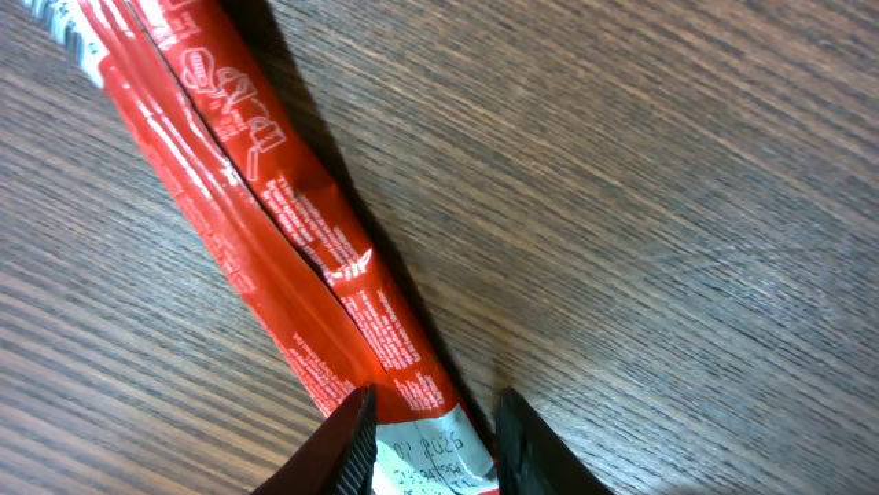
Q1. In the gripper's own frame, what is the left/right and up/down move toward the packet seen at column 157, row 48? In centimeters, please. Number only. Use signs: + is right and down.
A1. -4.9, -7.0

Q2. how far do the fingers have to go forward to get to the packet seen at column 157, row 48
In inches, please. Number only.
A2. 0.5

